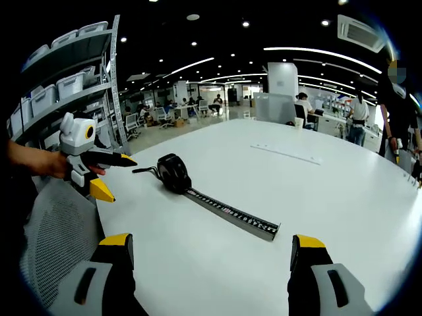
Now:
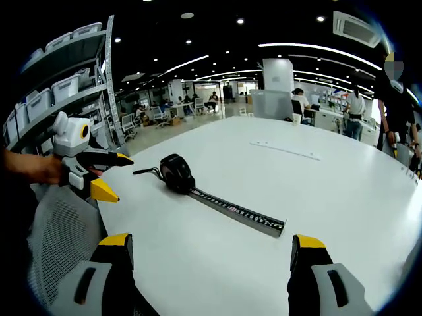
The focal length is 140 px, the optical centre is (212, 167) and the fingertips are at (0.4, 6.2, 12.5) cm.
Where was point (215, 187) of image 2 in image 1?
[213, 189]
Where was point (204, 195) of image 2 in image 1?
[199, 195]
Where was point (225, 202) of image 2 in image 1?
[219, 203]
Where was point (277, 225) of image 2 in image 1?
[271, 228]
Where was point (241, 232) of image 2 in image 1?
[235, 234]
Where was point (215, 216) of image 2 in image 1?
[210, 217]
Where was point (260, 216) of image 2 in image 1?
[253, 218]
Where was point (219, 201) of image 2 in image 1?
[213, 202]
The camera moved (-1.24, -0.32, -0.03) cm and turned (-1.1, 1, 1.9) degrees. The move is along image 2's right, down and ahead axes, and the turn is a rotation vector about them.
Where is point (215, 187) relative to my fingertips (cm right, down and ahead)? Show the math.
Match in image 1: (213, 189)
Lens distortion: small
With the camera's turn undone = (213, 189) rotated by (1.1, -1, -1.9) degrees = (211, 186)
Shift in x = 211 − 215 = -4 px, too small to triangulate
Depth by eye ≈ 33.1 cm
Right of the camera = (x − centre x) × depth ÷ focal length = (215 − 212) × 33.1 ÷ 140 = 0.7 cm
Down from the camera = (y − centre y) × depth ÷ focal length = (187 − 167) × 33.1 ÷ 140 = 4.7 cm
Offset = (right, down, depth) − fingertips = (0.7, 4.7, 33.1) − (0.4, 6.2, 12.5) = (0.3, -1.5, 20.6) cm
Between the fingers? no
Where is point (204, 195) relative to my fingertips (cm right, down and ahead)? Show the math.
Match in image 1: (199, 195)
Lens distortion: small
With the camera's turn undone = (199, 195) rotated by (1.1, -1, -1.9) degrees = (197, 193)
Shift in x = 197 − 204 = -7 px, too small to triangulate
Depth by eye ≈ 30.3 cm
Right of the camera = (x − centre x) × depth ÷ focal length = (204 − 212) × 30.3 ÷ 140 = -1.7 cm
Down from the camera = (y − centre y) × depth ÷ focal length = (195 − 167) × 30.3 ÷ 140 = 6.1 cm
Offset = (right, down, depth) − fingertips = (-1.7, 6.1, 30.3) − (0.4, 6.2, 12.5) = (-2.1, -0.1, 17.8) cm
Between the fingers? no
